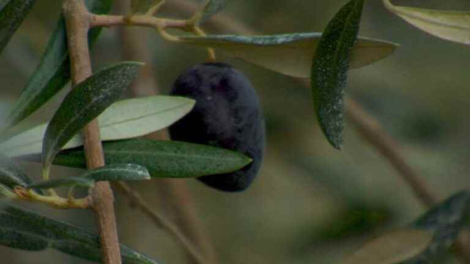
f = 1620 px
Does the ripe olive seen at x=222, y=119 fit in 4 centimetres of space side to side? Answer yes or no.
yes

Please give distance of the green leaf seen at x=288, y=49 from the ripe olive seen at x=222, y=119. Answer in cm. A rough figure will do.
2 centimetres

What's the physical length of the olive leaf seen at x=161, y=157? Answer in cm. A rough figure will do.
4 centimetres

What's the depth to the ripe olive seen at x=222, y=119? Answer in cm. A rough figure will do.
28 centimetres

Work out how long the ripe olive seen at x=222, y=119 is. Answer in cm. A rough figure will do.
2 centimetres

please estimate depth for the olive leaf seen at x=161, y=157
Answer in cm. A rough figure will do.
27 centimetres

